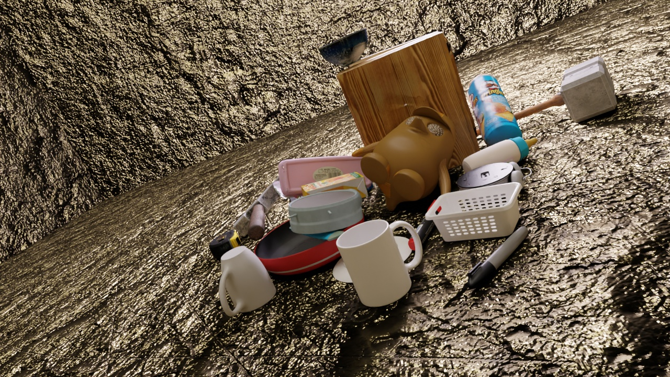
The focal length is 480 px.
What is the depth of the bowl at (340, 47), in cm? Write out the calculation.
Edge pixels: (320, 53), (367, 32)
True size ~ 11.4 cm
Apparent size = sqrt((367 - 320)**2 + (53 - 32)**2) = 51 px
Depth = focal length * true size / apparent size = 480 * 11.4 / 51 = 107.3 cm
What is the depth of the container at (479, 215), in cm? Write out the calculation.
Edge pixels: (425, 218), (518, 204)
True size ~ 13.8 cm
Apparent size = sqrt((518 - 425)**2 + (218 - 204)**2) = 94 px
Depth = focal length * true size / apparent size = 480 * 13.8 / 94 = 70.5 cm
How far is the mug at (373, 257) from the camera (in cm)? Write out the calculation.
Edge pixels: (366, 221), (399, 299)
True size ~ 11.4 cm
Apparent size = sqrt((399 - 366)**2 + (299 - 221)**2) = 85 px
Depth = focal length * true size / apparent size = 480 * 11.4 / 85 = 64.4 cm
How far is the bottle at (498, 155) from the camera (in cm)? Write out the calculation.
Edge pixels: (463, 159), (536, 142)
True size ~ 13.9 cm
Apparent size = sqrt((536 - 463)**2 + (159 - 142)**2) = 75 px
Depth = focal length * true size / apparent size = 480 * 13.9 / 75 = 89.0 cm
